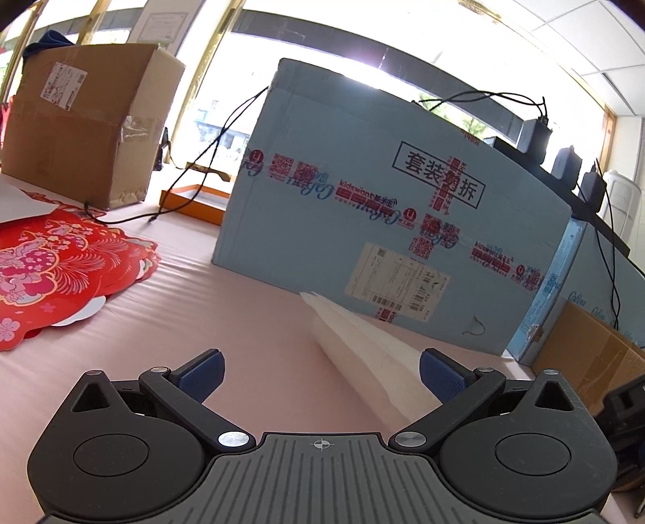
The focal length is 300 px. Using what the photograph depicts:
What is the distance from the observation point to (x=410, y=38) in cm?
249.1

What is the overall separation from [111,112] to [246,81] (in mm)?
3001

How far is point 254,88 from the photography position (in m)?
2.730

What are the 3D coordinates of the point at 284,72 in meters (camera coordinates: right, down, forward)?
(-0.046, -0.247, 0.297)

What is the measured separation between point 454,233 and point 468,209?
0.124 ft

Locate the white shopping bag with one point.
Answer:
(363,346)

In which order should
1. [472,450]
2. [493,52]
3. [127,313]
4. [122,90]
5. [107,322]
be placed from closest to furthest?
[472,450] → [107,322] → [127,313] → [122,90] → [493,52]

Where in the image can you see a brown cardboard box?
(84, 125)

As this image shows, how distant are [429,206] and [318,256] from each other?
0.507ft

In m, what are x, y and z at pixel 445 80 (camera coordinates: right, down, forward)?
(1.449, -2.360, 2.797)

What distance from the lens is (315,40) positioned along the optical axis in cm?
262.3

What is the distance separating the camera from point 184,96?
5.504 feet

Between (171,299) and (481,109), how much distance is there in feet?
13.121

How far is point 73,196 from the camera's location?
379mm

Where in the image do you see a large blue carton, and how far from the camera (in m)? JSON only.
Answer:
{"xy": [403, 225], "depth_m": 0.364}

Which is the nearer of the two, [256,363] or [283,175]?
[256,363]

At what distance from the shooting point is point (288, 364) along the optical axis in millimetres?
249

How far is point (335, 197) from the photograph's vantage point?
35.1cm

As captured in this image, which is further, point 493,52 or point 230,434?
point 493,52

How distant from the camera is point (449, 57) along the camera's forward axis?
2.554m
